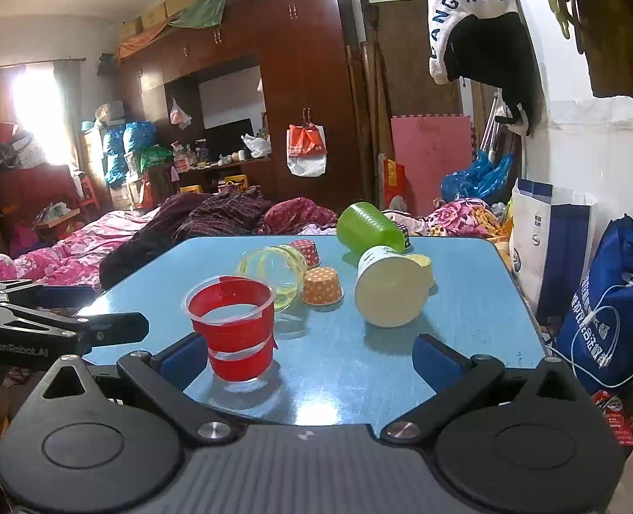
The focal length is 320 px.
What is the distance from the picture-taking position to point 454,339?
0.256 m

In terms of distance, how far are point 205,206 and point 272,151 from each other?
1.395 metres

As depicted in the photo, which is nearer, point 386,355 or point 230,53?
point 386,355

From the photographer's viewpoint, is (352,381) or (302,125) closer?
(352,381)

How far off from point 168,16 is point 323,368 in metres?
3.596

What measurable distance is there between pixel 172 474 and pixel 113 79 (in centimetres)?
438.4

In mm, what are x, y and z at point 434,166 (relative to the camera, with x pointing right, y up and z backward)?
(988, 763, -2513)

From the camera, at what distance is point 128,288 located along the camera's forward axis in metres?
0.422

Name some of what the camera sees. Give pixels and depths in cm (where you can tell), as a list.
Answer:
- white paper cup [390, 289]: 27.4 cm
- yellow-tinted clear cup [274, 274]
- green cup [369, 228]: 39.2 cm

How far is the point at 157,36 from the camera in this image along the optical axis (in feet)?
7.960

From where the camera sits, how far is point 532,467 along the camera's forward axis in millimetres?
38

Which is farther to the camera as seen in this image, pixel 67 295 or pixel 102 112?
pixel 102 112

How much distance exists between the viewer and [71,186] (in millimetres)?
2597

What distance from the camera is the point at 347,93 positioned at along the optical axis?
7.105ft

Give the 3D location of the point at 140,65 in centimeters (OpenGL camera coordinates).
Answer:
(-188.0, 206.8, -263.9)

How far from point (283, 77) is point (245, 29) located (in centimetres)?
60.0

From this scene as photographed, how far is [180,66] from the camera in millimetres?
2511

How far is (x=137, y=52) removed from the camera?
2565 millimetres
